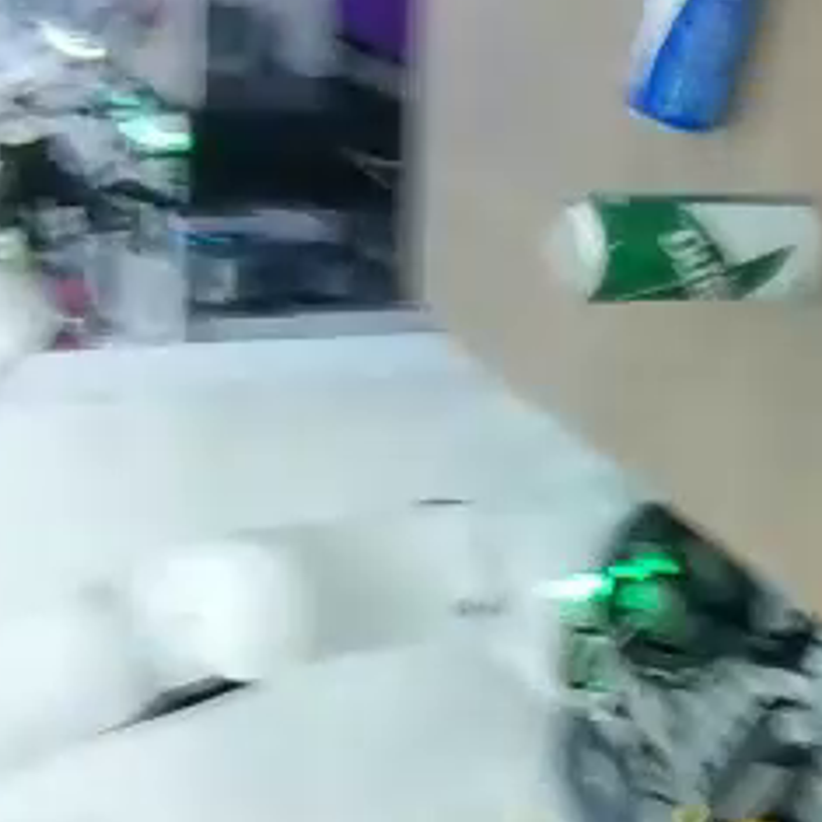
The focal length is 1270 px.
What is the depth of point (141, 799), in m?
2.04
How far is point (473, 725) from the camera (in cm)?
234.5
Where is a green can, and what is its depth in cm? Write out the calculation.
Position in the image: (690, 257)
Edge pixels: (689, 194), (689, 302)
Size in pixels = 302 - 194 = 108 px
Real size ≈ 5.1 cm
Depth = focal length · real size / size in pixels = 1270 · 5.1 / 108 = 60.0 cm
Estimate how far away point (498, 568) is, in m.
1.01
